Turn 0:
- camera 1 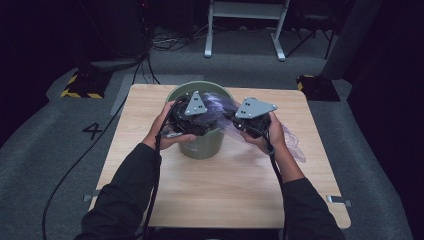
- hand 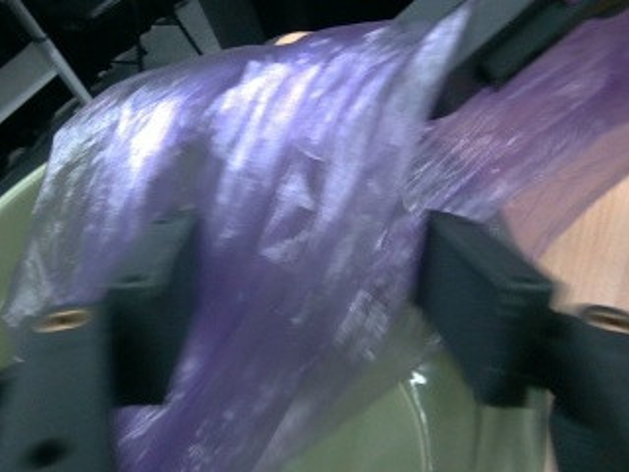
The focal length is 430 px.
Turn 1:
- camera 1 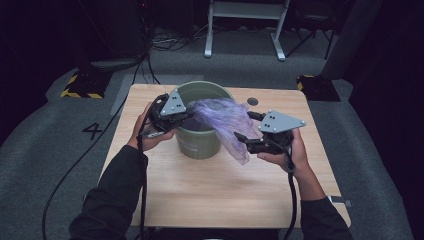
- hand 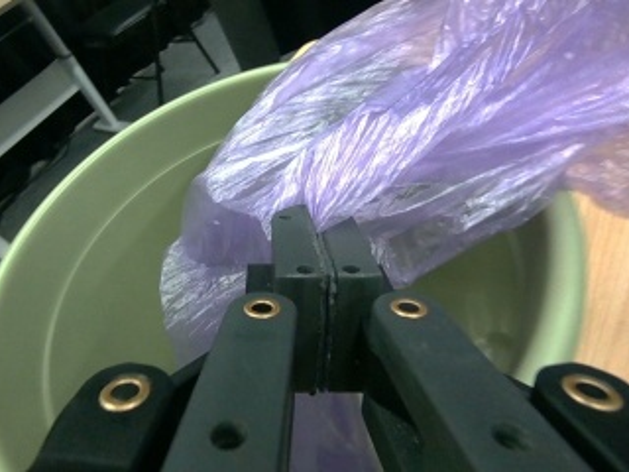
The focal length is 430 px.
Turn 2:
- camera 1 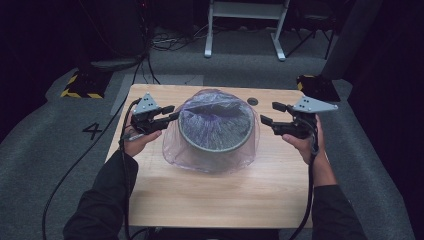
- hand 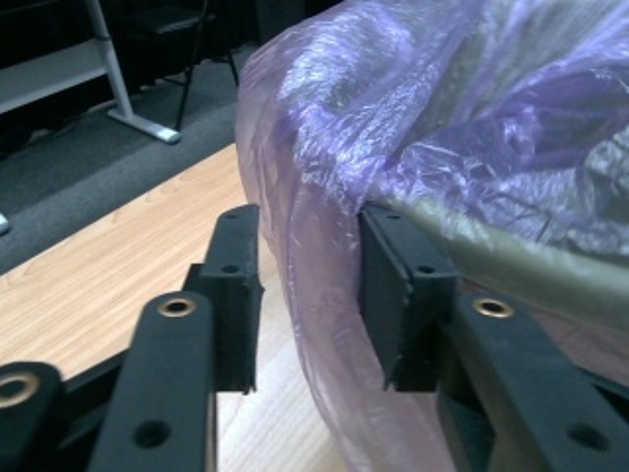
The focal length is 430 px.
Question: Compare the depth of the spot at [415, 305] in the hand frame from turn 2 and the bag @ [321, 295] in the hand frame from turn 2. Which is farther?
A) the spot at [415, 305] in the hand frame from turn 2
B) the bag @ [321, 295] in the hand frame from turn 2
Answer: B)

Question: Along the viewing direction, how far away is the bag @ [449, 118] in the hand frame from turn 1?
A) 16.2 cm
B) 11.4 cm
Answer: B)

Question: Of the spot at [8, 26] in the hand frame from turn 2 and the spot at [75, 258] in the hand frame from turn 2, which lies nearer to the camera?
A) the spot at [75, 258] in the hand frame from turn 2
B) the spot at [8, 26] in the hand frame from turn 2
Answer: A)

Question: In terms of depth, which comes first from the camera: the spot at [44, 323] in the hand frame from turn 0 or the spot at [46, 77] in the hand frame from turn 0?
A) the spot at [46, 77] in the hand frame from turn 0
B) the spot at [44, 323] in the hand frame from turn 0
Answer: B)

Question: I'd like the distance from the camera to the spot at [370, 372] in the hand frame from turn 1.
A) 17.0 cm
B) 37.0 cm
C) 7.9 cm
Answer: C)

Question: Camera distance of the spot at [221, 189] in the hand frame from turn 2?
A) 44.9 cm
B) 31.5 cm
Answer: A)

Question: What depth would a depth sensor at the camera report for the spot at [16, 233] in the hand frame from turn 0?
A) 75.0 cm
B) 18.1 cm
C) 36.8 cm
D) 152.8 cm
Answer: B)

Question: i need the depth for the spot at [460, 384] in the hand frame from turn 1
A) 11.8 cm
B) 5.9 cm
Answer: B)

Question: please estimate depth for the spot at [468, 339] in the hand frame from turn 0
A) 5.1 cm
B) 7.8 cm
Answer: B)

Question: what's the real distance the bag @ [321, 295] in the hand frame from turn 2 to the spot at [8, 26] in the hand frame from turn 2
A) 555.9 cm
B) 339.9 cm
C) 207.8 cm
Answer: C)

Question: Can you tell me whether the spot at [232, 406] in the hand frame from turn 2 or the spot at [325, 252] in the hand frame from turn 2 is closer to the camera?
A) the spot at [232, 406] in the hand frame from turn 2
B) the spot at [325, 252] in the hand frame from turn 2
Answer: B)

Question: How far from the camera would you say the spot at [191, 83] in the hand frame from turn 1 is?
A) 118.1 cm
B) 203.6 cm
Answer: B)

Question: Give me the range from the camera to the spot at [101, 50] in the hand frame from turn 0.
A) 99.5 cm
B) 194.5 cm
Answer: B)

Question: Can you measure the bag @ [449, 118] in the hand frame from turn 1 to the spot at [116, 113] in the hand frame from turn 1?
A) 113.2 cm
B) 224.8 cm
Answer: B)

